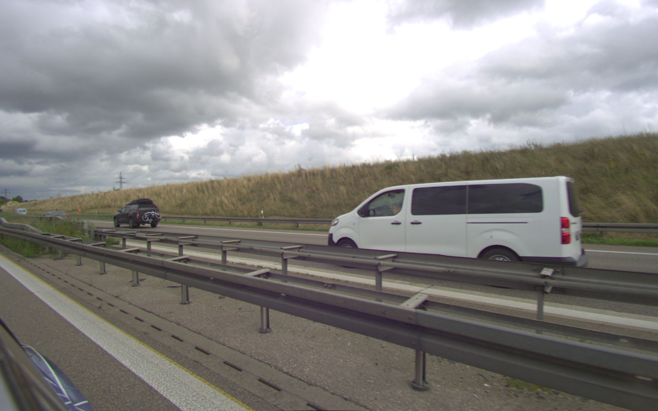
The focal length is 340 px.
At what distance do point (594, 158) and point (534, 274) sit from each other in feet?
76.3

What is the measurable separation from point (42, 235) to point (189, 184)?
4985 centimetres

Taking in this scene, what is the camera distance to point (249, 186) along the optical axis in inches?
1717

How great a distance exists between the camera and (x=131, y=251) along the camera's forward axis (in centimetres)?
1220

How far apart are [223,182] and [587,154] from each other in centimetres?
4405

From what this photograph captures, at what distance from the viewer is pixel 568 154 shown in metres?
22.7

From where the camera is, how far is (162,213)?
23736 millimetres

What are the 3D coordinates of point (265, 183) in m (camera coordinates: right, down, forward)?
(-7.41, -2.66, 43.54)

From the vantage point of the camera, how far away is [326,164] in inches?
1510

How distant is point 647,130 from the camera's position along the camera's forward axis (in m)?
21.3

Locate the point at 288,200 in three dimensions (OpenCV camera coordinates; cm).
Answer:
(-365, -36, 3507)

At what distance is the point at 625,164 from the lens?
65.6 feet

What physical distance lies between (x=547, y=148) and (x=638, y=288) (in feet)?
85.8

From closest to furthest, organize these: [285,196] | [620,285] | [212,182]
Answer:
[620,285]
[285,196]
[212,182]

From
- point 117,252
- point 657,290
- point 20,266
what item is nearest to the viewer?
point 657,290

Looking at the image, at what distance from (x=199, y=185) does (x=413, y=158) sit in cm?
3582

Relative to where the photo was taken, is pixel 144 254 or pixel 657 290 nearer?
pixel 657 290

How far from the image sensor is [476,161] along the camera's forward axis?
26650 mm

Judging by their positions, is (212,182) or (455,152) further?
(212,182)

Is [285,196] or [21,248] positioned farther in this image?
[285,196]

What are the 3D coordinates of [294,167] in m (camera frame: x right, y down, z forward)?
(-3.59, -4.37, 41.90)

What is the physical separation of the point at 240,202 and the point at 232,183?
7.98 meters

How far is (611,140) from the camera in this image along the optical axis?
22.2m
